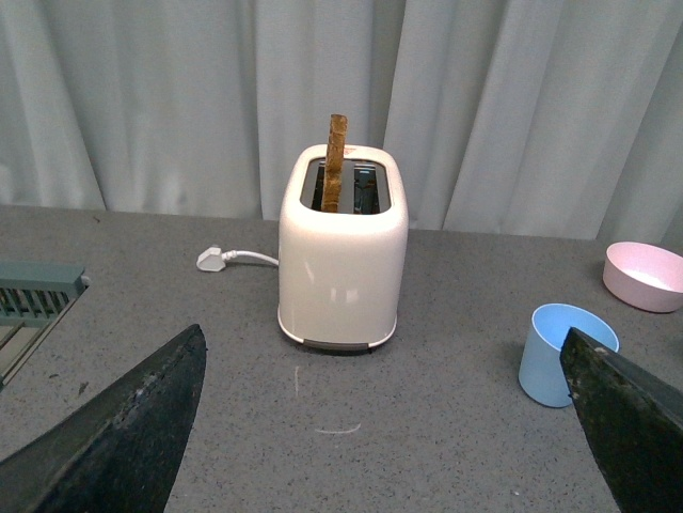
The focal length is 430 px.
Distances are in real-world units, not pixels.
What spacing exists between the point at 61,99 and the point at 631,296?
848mm

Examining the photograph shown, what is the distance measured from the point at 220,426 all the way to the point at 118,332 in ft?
0.606

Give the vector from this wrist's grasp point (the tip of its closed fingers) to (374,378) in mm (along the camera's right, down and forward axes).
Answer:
(26, 100, 346)

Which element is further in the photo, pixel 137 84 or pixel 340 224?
pixel 137 84

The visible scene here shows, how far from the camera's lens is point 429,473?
36.4 cm

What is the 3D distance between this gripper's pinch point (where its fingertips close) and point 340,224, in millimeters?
293

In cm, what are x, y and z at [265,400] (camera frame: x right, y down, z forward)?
(-7.5, 13.5, 41.8)

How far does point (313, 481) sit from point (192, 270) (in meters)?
0.345

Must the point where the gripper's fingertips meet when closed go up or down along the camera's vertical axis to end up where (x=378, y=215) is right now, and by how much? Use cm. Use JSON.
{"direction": "up", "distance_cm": 6.6}

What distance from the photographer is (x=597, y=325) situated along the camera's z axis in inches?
16.38

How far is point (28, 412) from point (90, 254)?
27.6 centimetres

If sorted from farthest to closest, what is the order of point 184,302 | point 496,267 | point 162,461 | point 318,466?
point 496,267
point 184,302
point 318,466
point 162,461

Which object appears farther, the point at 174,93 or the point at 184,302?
the point at 174,93

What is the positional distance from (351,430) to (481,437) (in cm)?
12.2

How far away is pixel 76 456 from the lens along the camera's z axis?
0.199ft

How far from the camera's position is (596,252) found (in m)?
0.694

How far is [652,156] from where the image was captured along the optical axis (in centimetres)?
65.3

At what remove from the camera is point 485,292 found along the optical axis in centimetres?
58.6

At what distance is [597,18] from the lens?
0.541 meters

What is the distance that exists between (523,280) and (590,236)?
209mm

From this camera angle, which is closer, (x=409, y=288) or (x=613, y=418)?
(x=613, y=418)

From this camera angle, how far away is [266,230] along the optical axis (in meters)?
0.691

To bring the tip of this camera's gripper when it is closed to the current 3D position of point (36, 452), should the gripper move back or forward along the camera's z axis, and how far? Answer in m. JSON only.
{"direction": "back", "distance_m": 0.040}

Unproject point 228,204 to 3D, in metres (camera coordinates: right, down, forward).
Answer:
(-0.190, -0.098, 0.720)

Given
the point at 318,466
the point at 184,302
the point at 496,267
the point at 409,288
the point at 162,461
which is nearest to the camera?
the point at 162,461

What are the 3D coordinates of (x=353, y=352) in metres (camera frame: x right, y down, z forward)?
(0.014, 0.100, 0.478)

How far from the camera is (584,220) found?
0.707m
